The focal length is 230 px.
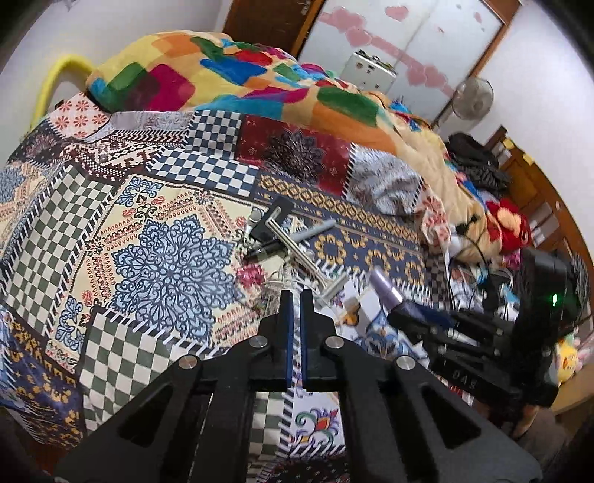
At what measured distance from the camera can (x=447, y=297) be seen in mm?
373

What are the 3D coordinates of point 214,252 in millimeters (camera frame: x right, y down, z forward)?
(-84, 13, 220)

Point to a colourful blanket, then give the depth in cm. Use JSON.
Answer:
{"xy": [230, 78], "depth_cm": 41.6}

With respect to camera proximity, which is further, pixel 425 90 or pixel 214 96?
pixel 425 90

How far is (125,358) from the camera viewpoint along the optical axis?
13.1 cm

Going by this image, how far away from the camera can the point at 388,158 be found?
0.390m

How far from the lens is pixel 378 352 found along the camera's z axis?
0.219 meters

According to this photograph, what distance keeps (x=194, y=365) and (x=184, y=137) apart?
0.405 m

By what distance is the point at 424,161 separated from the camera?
45.0 cm

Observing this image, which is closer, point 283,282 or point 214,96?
point 283,282

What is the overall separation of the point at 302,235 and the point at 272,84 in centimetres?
41.4

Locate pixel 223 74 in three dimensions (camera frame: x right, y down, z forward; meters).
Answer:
(-0.172, -0.384, 0.407)

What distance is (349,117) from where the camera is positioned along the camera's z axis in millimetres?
390

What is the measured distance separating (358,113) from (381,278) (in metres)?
0.362

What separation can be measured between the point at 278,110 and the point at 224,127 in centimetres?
9.9

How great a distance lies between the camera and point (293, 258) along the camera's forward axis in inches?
9.79

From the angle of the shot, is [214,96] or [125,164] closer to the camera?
[125,164]

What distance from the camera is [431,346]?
133 millimetres
